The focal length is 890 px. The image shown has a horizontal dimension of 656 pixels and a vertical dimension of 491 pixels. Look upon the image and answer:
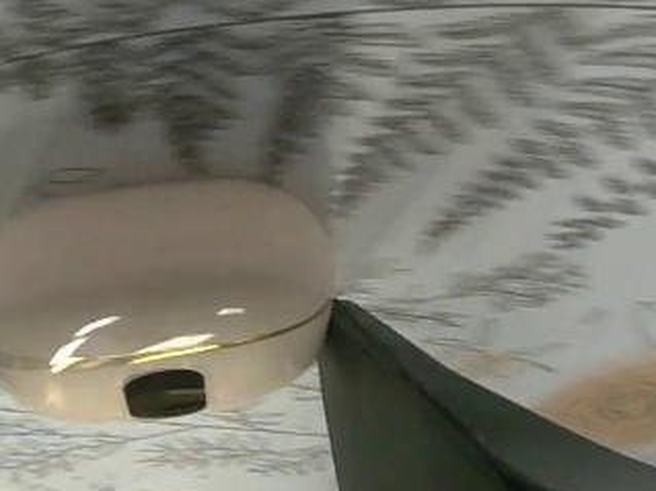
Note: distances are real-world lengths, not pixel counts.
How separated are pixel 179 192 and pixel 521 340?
82 mm

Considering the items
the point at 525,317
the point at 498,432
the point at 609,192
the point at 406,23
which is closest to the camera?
the point at 498,432

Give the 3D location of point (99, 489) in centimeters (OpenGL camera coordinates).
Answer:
(-6.0, -6.4, -22.8)

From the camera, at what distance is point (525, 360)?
0.615 feet

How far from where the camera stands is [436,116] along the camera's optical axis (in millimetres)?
127

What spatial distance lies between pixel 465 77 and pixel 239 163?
33 mm

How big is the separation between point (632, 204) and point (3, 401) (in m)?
0.128

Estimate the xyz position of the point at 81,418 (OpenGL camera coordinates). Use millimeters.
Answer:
(-38, -26, -132)

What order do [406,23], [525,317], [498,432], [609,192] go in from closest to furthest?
[498,432]
[406,23]
[609,192]
[525,317]

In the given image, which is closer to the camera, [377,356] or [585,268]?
[377,356]

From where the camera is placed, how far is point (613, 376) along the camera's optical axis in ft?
0.643

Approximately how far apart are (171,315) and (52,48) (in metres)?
0.040

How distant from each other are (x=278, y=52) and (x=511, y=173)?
44 millimetres

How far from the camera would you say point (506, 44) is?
0.385 feet

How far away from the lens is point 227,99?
0.391 feet

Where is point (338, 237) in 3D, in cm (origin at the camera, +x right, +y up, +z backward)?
(0.1, 0.1, -14.7)

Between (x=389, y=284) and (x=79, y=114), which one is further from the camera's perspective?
(x=389, y=284)

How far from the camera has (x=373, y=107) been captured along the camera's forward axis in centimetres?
12.4

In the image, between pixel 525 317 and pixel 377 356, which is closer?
pixel 377 356

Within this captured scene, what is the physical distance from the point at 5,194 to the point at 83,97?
2.4 centimetres

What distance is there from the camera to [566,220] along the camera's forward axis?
0.492ft

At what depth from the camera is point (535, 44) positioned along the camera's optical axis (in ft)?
0.387

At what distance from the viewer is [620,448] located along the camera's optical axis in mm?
227
